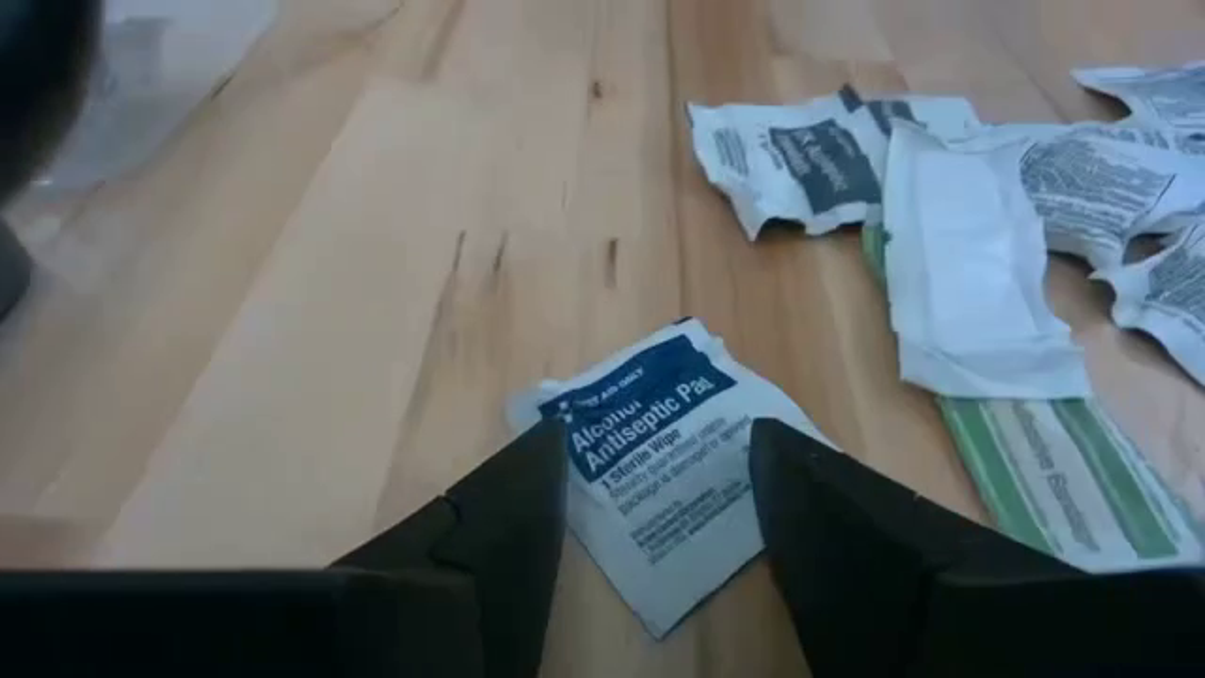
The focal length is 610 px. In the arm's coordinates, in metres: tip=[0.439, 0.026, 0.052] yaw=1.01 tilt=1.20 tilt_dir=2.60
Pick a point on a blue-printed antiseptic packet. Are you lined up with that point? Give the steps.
Blue-printed antiseptic packet: at (648, 462)
Spot straight below the gripper: (662, 463)
Error right in the picture ≈ -0.003 m
Error up in the picture ≈ 0.001 m
Picture right, in the arm's axes = (cos(yaw), sin(yaw)) = (cos(1.01), sin(1.01)) = (0.532, 0.847)
Picture up, in the arm's axes = (-sin(yaw), cos(yaw)) = (-0.847, 0.532)
Move = error right × picture right + error up × picture up = -0.003 × (0.532, 0.847) + 0.001 × (-0.847, 0.532) = (-0.002, -0.002) m
Goal = tip + move = (0.439, 0.026) + (-0.002, -0.002) = (0.437, 0.024) m
Length of the move = √((-0.002)² + (-0.002)²) = 0.003 m
Lined up (within 0.02 m)? 0.003 < 0.02, so yes
